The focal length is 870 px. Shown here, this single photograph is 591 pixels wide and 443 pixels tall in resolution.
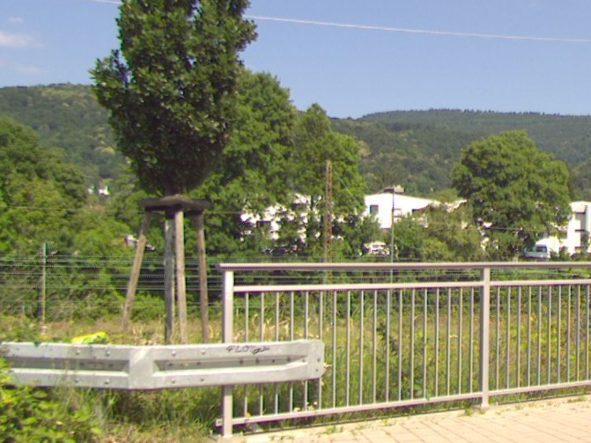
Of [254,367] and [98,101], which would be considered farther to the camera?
[98,101]

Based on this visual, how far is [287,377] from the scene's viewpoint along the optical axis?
277 inches

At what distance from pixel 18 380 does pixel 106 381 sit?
1.97ft

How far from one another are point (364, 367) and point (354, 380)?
1.30 feet

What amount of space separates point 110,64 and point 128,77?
0.63ft

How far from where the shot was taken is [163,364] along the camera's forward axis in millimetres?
6590

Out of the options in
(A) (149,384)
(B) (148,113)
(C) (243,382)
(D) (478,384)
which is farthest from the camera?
(B) (148,113)

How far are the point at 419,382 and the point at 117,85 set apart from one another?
13.7 ft

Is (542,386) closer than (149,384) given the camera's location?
No

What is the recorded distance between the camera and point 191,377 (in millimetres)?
6609

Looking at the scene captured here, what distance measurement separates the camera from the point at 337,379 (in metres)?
7.45

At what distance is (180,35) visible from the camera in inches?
335

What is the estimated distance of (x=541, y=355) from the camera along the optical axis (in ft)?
29.2

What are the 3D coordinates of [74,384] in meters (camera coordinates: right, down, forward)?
(-1.54, 1.12, 6.50)

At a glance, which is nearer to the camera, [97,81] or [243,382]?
[243,382]

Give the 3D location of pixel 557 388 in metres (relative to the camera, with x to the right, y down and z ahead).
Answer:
(2.70, 1.66, 8.68)

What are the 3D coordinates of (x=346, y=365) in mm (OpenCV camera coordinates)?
(477, 1242, 7848)

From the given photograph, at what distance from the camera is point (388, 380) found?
306 inches

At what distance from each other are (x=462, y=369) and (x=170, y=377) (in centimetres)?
303

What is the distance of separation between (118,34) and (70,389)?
4136 millimetres

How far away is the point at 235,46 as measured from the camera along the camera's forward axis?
28.5 feet

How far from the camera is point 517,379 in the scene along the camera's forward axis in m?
8.64

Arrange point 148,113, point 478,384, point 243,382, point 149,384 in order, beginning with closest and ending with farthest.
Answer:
point 149,384, point 243,382, point 478,384, point 148,113
